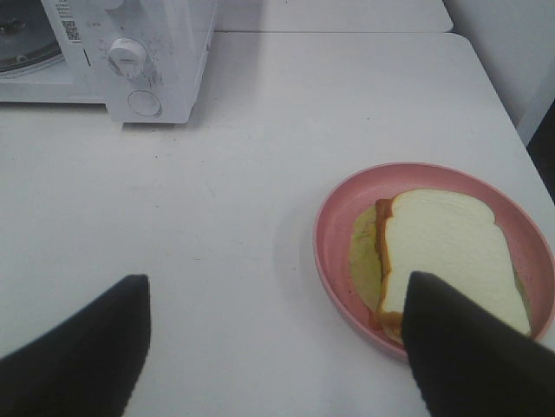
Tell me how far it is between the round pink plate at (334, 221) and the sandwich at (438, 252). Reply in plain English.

Straight-line distance, the round pink plate at (334, 221) to the sandwich at (438, 252): 102 mm.

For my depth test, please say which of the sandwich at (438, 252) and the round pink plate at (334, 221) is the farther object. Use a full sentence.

Between the sandwich at (438, 252) and the round pink plate at (334, 221), the greater distance from the camera belongs to the round pink plate.

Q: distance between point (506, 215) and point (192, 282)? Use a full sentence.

Measured point to point, point (506, 215) and point (192, 282) are 303 mm apart.

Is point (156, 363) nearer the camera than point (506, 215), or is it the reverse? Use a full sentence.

The nearer to the camera, of point (156, 363) and point (506, 215), is point (156, 363).

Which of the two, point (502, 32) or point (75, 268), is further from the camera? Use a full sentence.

Checking point (502, 32) against point (75, 268), the farther from the camera turns out to be point (502, 32).

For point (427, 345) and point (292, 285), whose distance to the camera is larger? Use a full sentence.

Of point (427, 345) and point (292, 285), the one with the larger depth is point (292, 285).

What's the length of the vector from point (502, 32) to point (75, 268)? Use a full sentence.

Point (75, 268) lies at a distance from point (502, 32) of about 618 mm.

